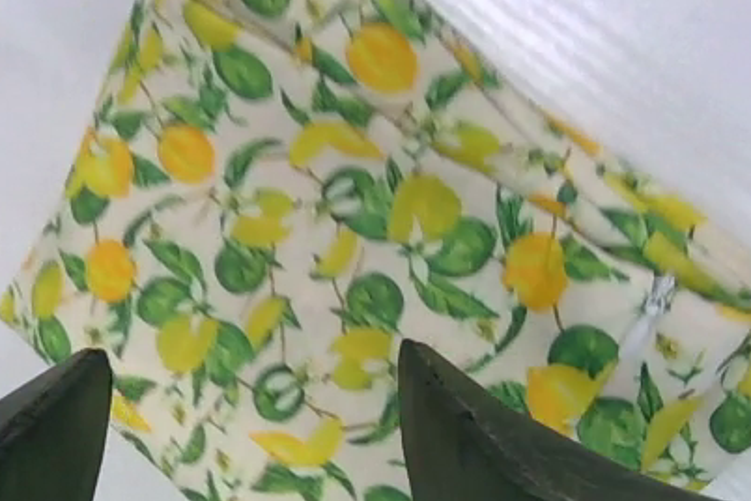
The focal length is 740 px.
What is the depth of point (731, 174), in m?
0.203
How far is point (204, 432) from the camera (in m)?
0.260
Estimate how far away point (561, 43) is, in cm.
21.8
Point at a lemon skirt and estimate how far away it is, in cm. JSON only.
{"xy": [309, 186], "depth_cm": 24.5}
